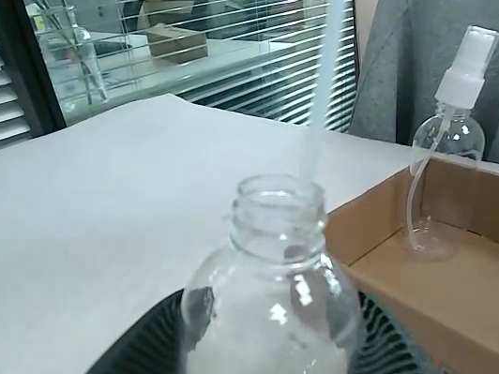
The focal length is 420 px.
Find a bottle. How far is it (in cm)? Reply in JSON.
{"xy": [451, 137], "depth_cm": 27.2}
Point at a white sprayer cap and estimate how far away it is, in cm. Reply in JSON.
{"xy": [462, 82], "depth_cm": 24.9}
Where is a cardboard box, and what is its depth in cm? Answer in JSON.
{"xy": [485, 308], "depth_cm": 27.9}
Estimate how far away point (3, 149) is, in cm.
57.3
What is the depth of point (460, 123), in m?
0.266
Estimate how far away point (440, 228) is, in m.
0.320
